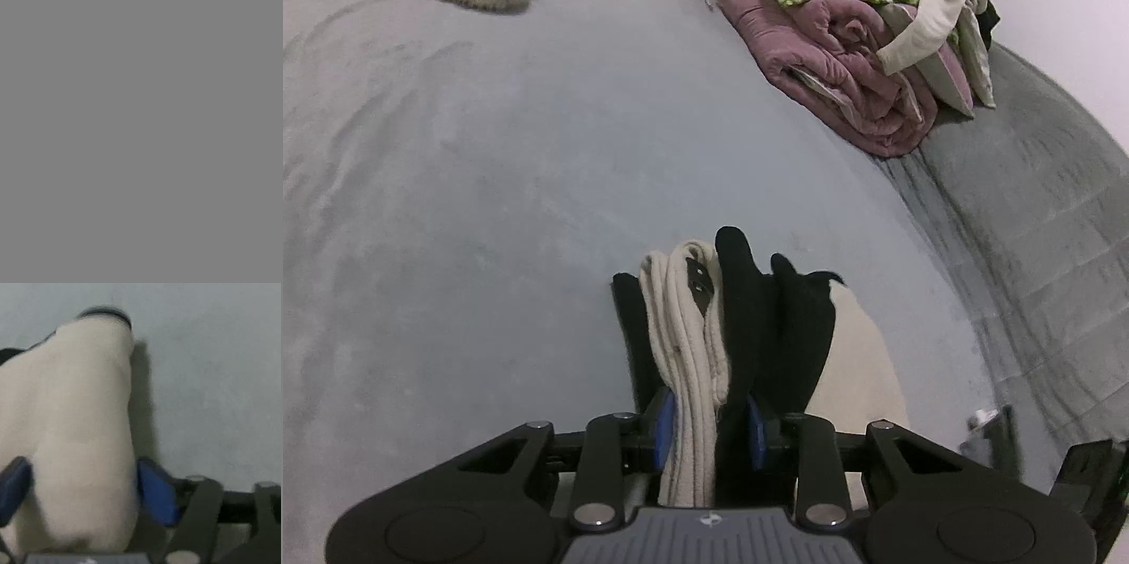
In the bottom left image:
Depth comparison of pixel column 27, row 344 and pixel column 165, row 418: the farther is pixel column 27, row 344.
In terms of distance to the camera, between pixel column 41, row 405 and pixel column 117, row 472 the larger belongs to pixel column 41, row 405.
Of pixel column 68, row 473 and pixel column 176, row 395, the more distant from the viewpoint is pixel column 176, row 395.
